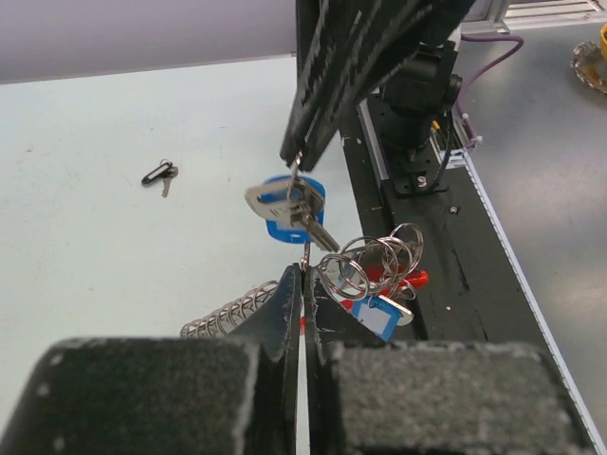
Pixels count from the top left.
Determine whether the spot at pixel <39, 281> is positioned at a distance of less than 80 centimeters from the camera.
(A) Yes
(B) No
A
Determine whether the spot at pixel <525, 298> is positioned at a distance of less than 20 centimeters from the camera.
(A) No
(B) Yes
A
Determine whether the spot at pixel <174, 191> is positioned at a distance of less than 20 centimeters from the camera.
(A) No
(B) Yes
A
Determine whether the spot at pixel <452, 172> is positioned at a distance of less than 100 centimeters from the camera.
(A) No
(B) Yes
B
